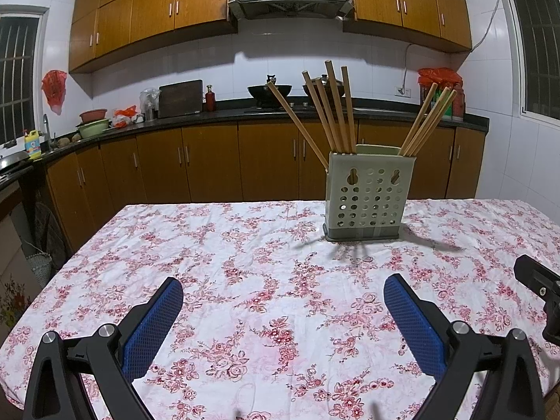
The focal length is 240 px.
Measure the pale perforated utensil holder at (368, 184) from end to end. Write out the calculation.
Actual span ~ 15.5 cm
Edge pixels: (366, 240), (372, 144)
Span in the image = sqrt((372 - 366)**2 + (240 - 144)**2) = 96 px
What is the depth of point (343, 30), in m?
1.599
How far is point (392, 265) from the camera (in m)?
0.316
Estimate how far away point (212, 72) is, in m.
1.749
